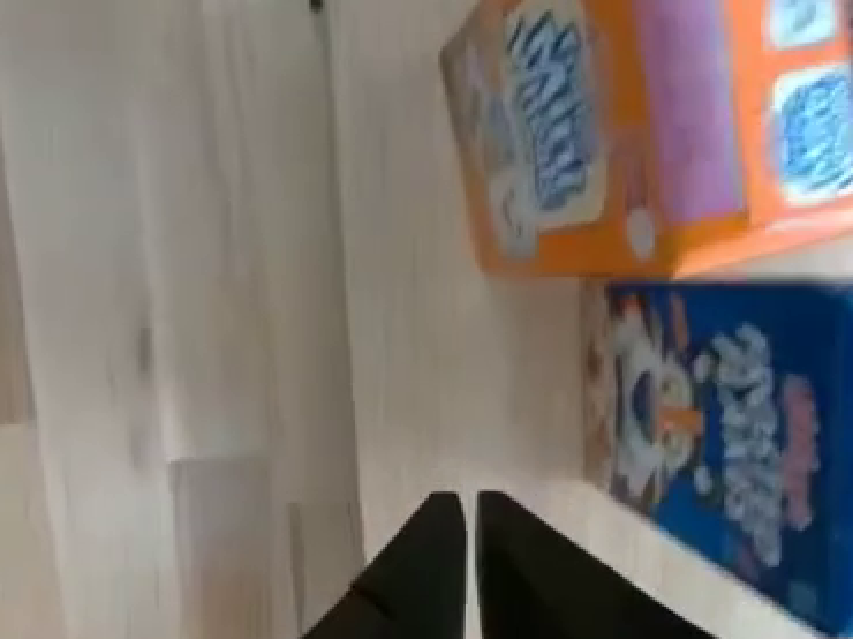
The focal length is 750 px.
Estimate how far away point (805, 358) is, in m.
0.15
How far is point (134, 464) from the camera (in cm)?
28.5
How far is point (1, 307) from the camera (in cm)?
26.7
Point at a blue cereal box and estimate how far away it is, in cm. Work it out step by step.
Position in the image: (803, 402)
Edge pixels: (802, 284), (810, 623)
Apparent size = √((810 − 802)² + (623 − 284)²) = 339 px
Real size ≈ 7.1 cm
Depth = focal length × real size / apparent size = 750 × 7.1 / 339 = 15.7 cm
